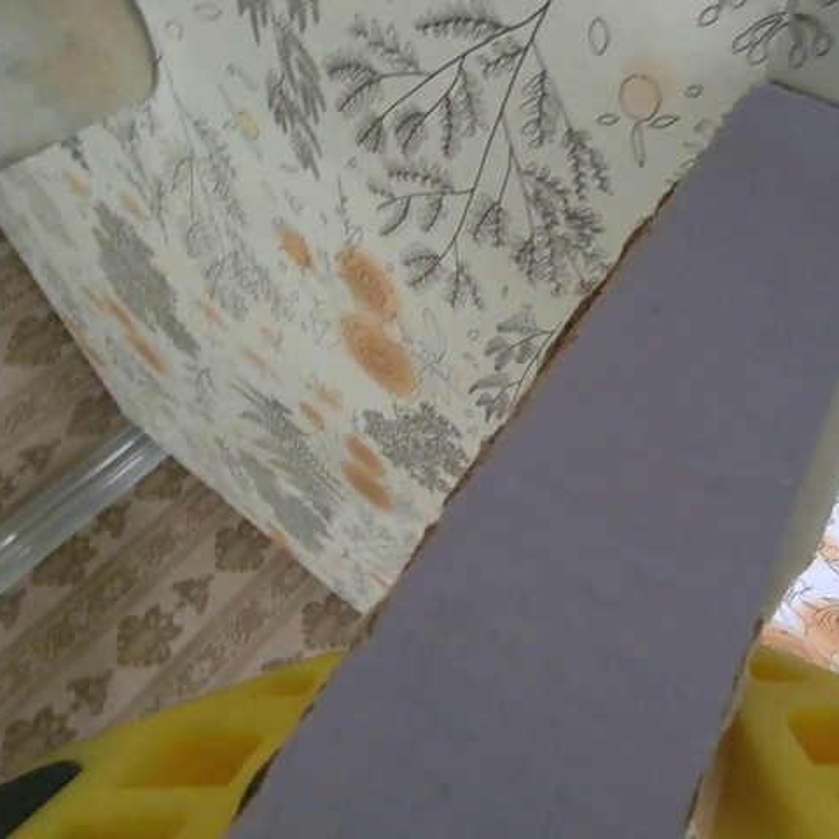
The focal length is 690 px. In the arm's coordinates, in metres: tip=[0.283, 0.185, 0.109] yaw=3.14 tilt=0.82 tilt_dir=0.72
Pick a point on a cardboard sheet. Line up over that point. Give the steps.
Cardboard sheet: at (533, 691)
Going straight down, the gripper lands at: (818, 283)
Error right in the image ≈ 0.007 m, after correcting for the viewing angle (in raw pixels, the point is left of the landing spot)
Error up in the image ≈ 0.033 m, after correcting for the viewing angle (in raw pixels, the point is below the landing spot)
Image right, in the arm's axes = (cos(yaw), sin(yaw)) = (cos(3.14), sin(3.14)) = (-1.000, 0.002)
Image up, in the arm's axes = (-sin(yaw), cos(yaw)) = (-0.002, -1.000)
Move = error right * image right + error up * image up = 0.007 * (-1.000, 0.002) + 0.033 * (-0.002, -1.000) = (-0.007, -0.033) m
Target = tip + move = (0.283, 0.185) + (-0.007, -0.033) = (0.276, 0.152) m
Length of the move = sqrt((-0.007)^2 + (-0.033)^2) = 0.034 m
Lined up before the move (within 0.02 m)? 0.034 >= 0.02, so no
